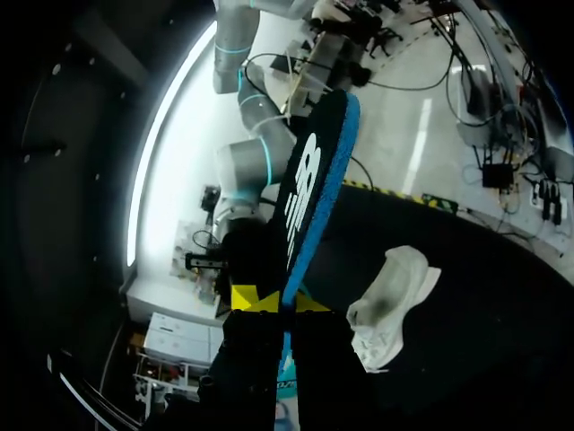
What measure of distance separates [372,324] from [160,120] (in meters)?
3.086

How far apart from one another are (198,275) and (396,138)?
3613 mm

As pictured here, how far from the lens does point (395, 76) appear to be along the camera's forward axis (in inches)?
55.43

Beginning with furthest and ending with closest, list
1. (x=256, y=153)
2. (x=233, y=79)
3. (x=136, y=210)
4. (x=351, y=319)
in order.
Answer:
(x=136, y=210), (x=233, y=79), (x=256, y=153), (x=351, y=319)

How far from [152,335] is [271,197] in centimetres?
313.6

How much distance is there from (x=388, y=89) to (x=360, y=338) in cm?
227.9

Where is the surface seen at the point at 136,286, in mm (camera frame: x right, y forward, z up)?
(-2924, 2633, -1286)

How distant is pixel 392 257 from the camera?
0.271m

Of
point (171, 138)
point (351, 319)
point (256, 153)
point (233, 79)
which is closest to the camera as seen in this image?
point (351, 319)

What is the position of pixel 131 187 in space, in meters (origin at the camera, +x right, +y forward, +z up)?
(-2.276, 2.031, 0.482)

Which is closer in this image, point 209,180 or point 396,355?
point 396,355

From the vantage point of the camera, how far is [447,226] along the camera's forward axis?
0.269 m

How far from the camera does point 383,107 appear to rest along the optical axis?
1.558m

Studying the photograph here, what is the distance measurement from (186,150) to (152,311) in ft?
9.521

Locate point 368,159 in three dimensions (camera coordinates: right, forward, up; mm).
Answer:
(777, 1654, 590)

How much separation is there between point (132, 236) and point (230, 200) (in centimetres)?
311.4

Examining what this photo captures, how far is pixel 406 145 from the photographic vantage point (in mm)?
1231

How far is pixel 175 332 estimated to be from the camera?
2.327 meters

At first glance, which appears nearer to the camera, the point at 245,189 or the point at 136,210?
the point at 245,189

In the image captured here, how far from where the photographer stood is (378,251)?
1.388 ft

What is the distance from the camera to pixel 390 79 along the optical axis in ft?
4.839

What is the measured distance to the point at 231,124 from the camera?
2639mm

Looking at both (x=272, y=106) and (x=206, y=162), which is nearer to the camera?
(x=272, y=106)
